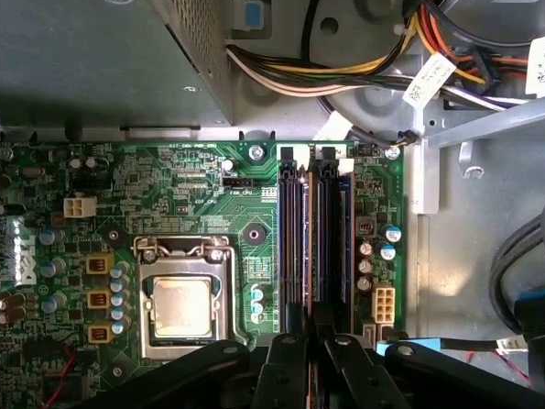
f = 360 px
Q1. Find the distance between the surface at (350,254) and the camera.
A1. 6.7 in

Q2. Which is closer: the surface at (307,359), the surface at (455,321)?
A2. the surface at (307,359)

Q3. Distance of the surface at (200,17) from the lens?
A3. 4.4 in

